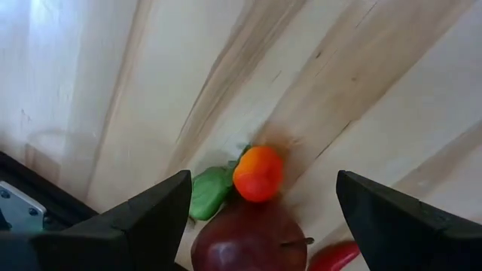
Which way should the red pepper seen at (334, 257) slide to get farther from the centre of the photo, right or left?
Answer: right
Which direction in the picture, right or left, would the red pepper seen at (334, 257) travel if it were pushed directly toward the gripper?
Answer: left
